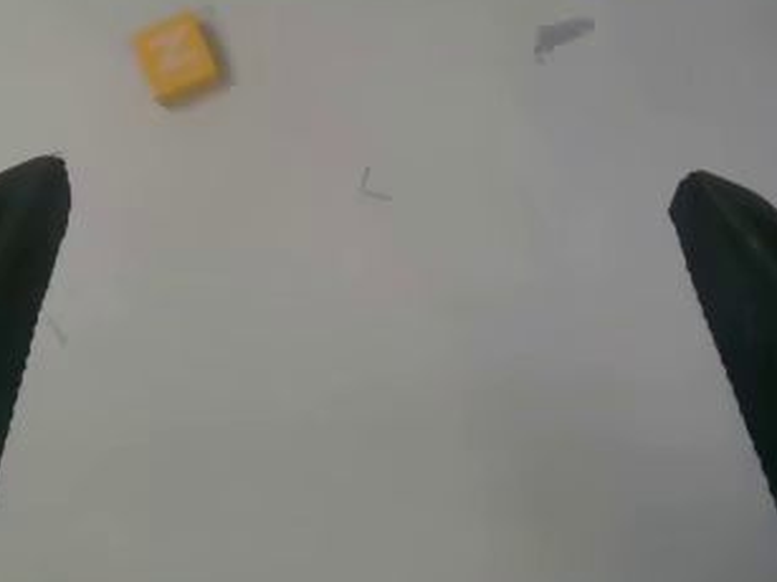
the yellow tile grip opening:
2.8 centimeters
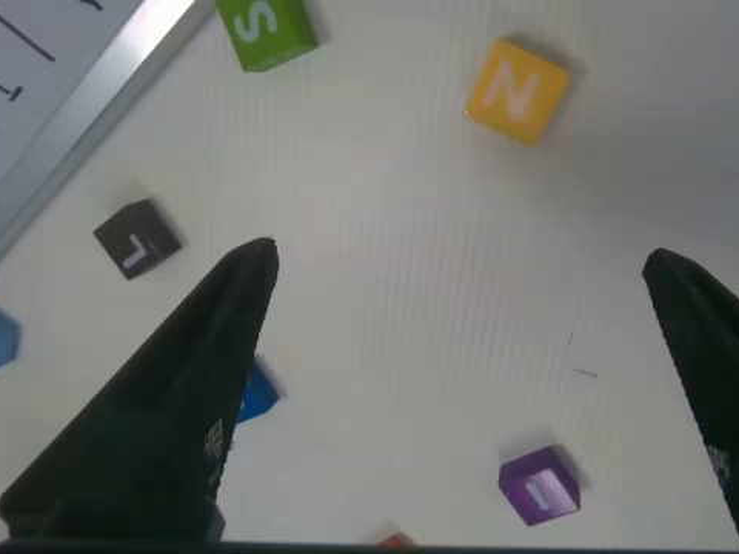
the block @ x=522, y=82 grip opening:
2.9 centimeters
